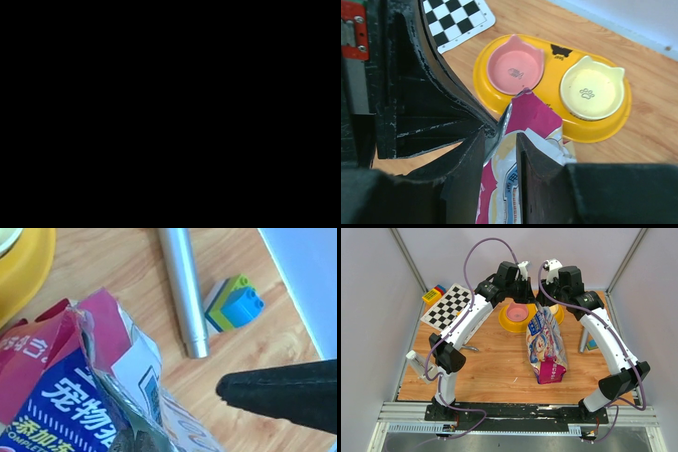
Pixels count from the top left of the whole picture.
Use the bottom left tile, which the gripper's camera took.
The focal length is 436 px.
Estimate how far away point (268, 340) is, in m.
0.61
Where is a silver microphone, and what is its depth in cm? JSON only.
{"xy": [177, 245], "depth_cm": 49.3}
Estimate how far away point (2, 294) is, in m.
0.39
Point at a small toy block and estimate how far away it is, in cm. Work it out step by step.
Pixel: (234, 306)
Edges: (204, 317), (256, 292)
Apparent span = sqrt((256 - 204)^2 + (317 - 292)^2) = 58 px
True span ≈ 6.6 cm
Depth = focal length * true span / apparent span = 436 * 6.6 / 58 = 49.6 cm
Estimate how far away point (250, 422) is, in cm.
58.1
